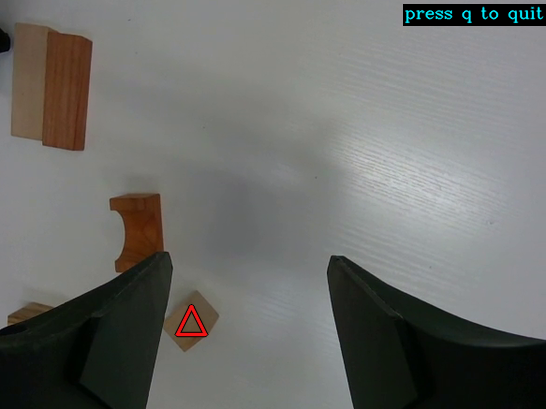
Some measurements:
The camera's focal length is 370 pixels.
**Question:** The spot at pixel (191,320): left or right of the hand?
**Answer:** The spot at pixel (191,320)? left.

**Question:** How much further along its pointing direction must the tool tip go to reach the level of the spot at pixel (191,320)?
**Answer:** The spot at pixel (191,320) is 1.7 inches ahead.

